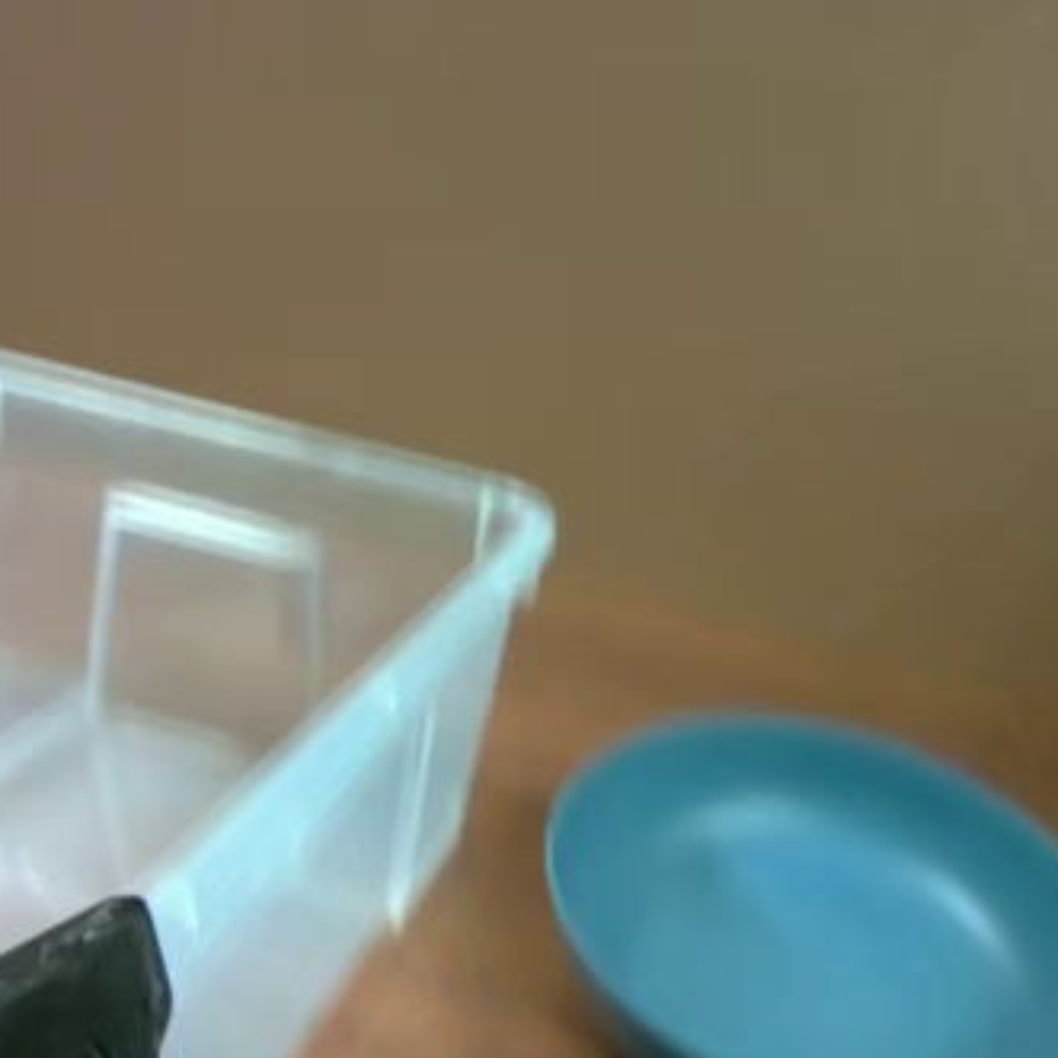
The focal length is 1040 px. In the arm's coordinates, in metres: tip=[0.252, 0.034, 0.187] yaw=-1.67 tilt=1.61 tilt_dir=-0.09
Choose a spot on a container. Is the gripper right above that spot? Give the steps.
Container: pixel (97, 612)
Going straight down, the gripper lands: below the image
Error right in the image ~ -0.216 m
Error up in the image ~ 0.304 m
Image right, in the arm's axes = (cos(yaw), sin(yaw)) = (cos(-1.67), sin(-1.67)) = (-0.099, -0.995)
Image up, in the arm's axes = (-sin(yaw), cos(yaw)) = (0.995, -0.099)
Move = error right * image right + error up * image up = -0.216 * (-0.099, -0.995) + 0.304 * (0.995, -0.099) = (0.324, 0.185) m
New position = tip + move = (0.252, 0.034) + (0.324, 0.185) = (0.576, 0.219) m
Distance to move = sqrt(0.324**2 + 0.185**2) = 0.373 m
Lined up (within 0.02 m)? 0.373 >= 0.02, so no
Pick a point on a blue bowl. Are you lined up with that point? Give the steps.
Blue bowl: pixel (842, 931)
Going straight down, the gripper lands: below the image
Error right in the image ~ 0.097 m
Error up in the image ~ 0.244 m
Image right, in the arm's axes = (cos(yaw), sin(yaw)) = (cos(-1.67), sin(-1.67)) = (-0.099, -0.995)
Image up, in the arm's axes = (-sin(yaw), cos(yaw)) = (0.995, -0.099)
Move = error right * image right + error up * image up = 0.097 * (-0.099, -0.995) + 0.244 * (0.995, -0.099) = (0.233, -0.121) m
New position = tip + move = (0.252, 0.034) + (0.233, -0.121) = (0.485, -0.087) m
Distance to move = sqrt(0.233**2 + (-0.121)**2) = 0.263 m
Lined up (within 0.02 m)? 0.263 >= 0.02, so no
